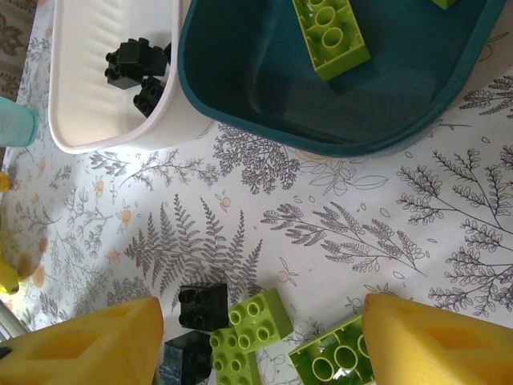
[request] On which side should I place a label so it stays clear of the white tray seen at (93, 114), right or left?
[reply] right
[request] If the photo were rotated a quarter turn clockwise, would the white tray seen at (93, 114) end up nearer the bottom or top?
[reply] top
